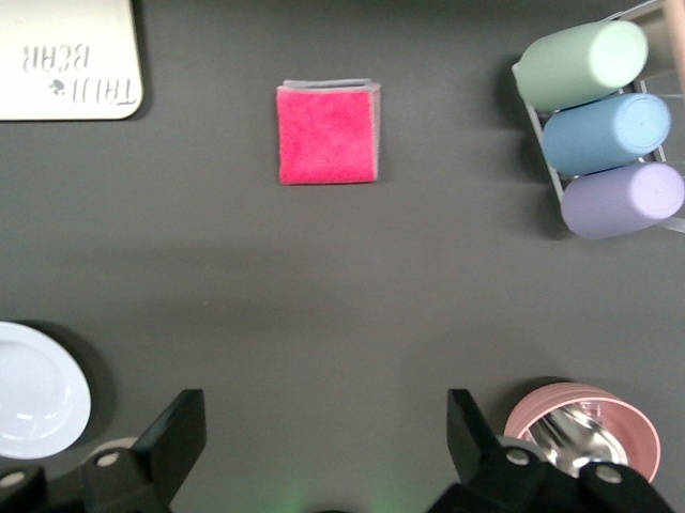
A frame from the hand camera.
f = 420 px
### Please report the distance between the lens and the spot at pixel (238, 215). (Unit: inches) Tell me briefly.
Roughly 21.3 in from the viewpoint.

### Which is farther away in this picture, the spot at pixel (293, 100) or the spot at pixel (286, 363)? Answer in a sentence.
The spot at pixel (286, 363) is the farther one.

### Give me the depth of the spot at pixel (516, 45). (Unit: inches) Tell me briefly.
18.9 in.

